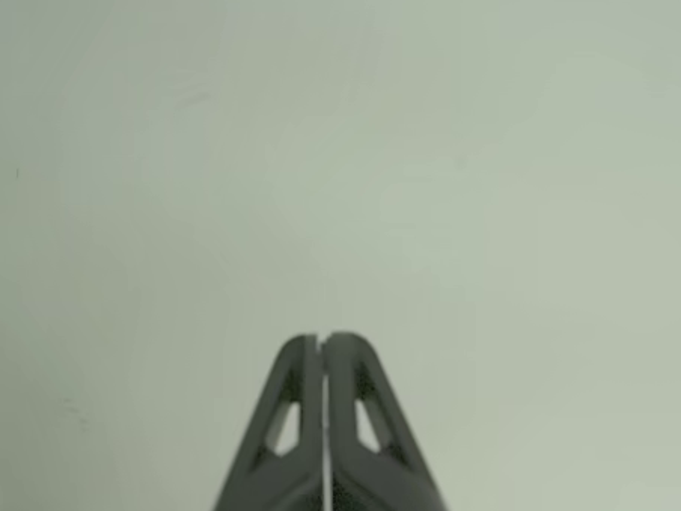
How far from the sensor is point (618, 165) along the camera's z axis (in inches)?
27.42

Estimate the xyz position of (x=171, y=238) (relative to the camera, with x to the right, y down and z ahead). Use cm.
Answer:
(-16.8, -1.7, 72.7)

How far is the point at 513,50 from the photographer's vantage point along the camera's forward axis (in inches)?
25.56

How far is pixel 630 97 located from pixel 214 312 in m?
0.447

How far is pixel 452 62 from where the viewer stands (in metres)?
0.653

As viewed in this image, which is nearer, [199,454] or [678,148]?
[678,148]

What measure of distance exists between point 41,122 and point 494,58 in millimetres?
412

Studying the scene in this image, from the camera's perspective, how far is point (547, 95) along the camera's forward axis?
0.667 metres

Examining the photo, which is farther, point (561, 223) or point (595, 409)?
point (595, 409)

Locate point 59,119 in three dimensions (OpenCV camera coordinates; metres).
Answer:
(-0.258, -0.125, 0.671)

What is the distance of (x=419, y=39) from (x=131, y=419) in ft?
1.707

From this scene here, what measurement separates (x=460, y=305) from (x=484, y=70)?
23.8 cm

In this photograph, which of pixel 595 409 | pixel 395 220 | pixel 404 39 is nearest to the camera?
pixel 404 39

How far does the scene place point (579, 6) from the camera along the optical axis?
63.3 cm

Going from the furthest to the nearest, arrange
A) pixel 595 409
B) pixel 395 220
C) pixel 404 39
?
1. pixel 595 409
2. pixel 395 220
3. pixel 404 39

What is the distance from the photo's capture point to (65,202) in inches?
27.87

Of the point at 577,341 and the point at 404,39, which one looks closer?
the point at 404,39

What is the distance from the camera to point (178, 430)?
83.8 centimetres

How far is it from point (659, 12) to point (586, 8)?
0.201ft

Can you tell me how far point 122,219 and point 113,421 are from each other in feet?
0.852

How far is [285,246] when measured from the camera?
730 mm

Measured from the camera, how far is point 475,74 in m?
0.657

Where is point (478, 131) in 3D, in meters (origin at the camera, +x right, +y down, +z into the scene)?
(0.125, -0.112, 0.681)
